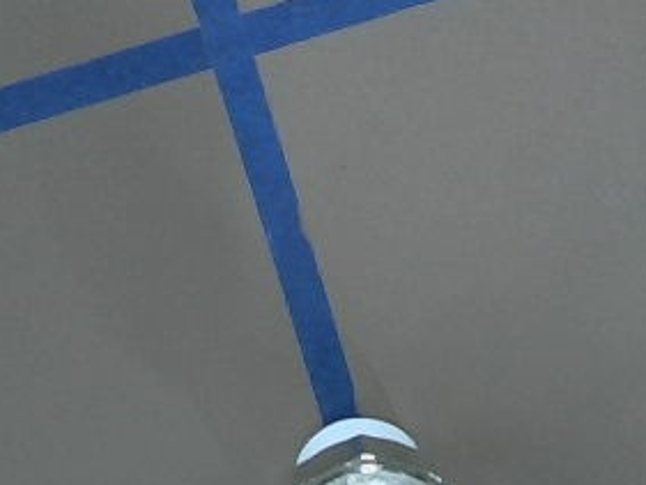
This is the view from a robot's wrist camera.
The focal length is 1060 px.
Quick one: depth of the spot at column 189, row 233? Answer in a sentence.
In this image, the depth of the spot at column 189, row 233 is roughly 25.4 cm.
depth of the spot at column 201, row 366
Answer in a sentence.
The z-distance from the camera to the spot at column 201, row 366 is 26.0 cm.
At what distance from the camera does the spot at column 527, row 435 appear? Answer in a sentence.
The z-distance from the camera to the spot at column 527, row 435 is 26.1 cm.
